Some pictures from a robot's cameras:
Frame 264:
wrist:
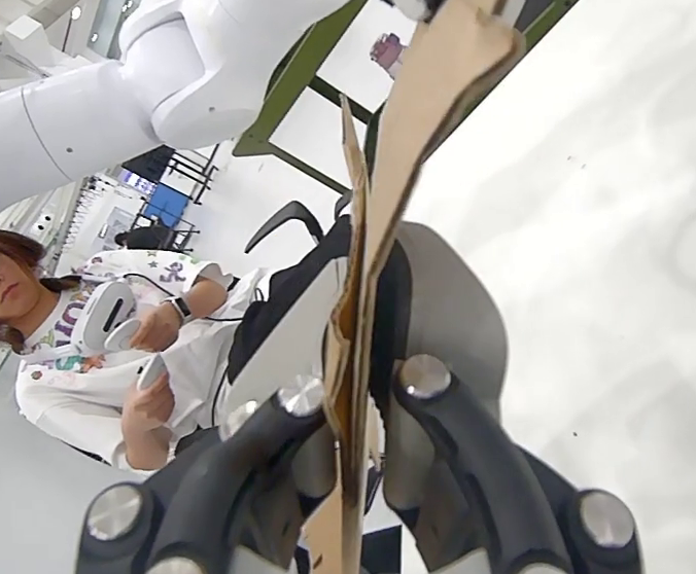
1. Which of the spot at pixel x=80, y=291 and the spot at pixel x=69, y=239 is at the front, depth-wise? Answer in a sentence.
The closer one is the spot at pixel x=80, y=291.
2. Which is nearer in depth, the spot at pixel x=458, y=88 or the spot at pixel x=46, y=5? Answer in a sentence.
The spot at pixel x=458, y=88 is closer.
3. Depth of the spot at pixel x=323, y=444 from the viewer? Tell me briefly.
Looks like 85 millimeters.
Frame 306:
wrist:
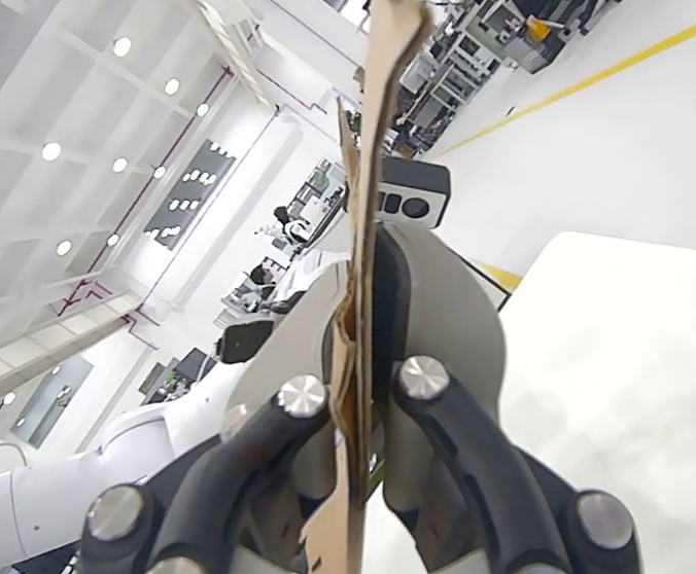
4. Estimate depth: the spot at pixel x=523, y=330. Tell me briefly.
Around 618 millimeters.
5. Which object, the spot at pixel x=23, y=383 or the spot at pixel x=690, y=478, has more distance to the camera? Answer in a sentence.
I think the spot at pixel x=23, y=383.
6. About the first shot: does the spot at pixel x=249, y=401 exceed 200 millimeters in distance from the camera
no
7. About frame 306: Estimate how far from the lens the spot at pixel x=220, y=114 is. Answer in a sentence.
That's 7069 millimeters.
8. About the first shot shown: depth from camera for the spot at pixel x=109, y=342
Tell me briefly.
972 millimeters from the camera.
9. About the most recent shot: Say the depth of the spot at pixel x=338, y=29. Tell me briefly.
4640 millimeters or so.
